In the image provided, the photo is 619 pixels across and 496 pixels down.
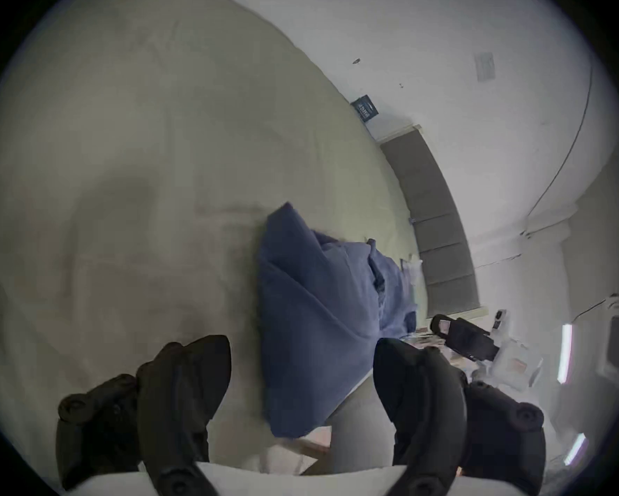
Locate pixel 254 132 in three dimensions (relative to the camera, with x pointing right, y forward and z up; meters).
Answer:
(-0.057, 0.180, 0.121)

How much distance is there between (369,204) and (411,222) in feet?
1.96

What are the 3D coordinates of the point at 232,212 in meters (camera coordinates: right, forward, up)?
(-0.057, 0.138, 0.027)

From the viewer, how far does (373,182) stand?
571mm

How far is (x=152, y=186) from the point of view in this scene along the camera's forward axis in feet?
0.30

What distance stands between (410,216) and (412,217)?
1.2cm

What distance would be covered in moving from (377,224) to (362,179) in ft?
0.40

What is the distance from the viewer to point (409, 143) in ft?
3.42

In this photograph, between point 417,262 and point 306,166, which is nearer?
point 306,166

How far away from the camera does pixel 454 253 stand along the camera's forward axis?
79.0cm

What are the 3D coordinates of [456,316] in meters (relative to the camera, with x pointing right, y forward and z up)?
(0.689, 0.725, -0.312)

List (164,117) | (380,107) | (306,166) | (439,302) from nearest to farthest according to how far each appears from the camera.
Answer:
(164,117) → (306,166) → (439,302) → (380,107)

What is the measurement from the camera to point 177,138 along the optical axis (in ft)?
0.35

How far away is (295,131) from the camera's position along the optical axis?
0.835ft

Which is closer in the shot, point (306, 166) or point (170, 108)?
point (170, 108)

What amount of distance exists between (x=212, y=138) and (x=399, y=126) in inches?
55.07

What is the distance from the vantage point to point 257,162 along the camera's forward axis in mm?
173

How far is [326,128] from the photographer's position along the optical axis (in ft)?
1.23

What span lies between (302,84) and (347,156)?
213mm

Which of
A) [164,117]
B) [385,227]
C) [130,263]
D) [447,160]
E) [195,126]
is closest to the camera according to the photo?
[130,263]

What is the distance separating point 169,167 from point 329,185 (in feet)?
0.76

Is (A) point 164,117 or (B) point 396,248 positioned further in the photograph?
(B) point 396,248

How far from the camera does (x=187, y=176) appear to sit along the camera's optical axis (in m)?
0.11
